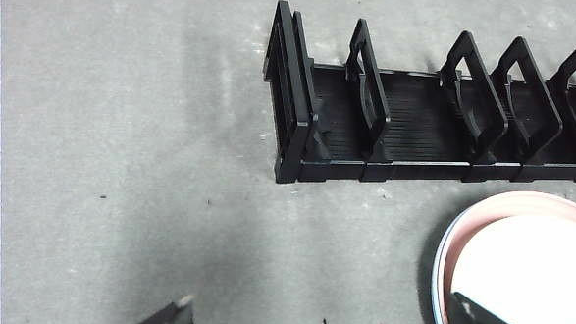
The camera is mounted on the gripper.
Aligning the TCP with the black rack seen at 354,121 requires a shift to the right.
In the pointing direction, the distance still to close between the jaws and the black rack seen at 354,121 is 29.3cm.
